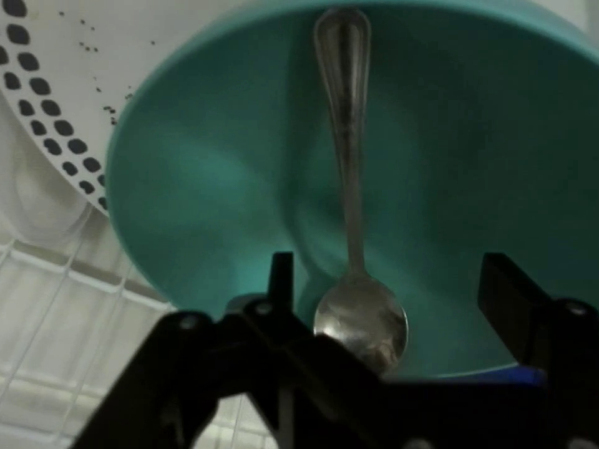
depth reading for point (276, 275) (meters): 0.14
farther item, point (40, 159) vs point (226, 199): point (40, 159)
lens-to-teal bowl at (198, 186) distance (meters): 0.17
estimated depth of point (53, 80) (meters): 0.19
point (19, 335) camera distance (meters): 0.27
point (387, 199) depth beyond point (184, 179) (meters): 0.04
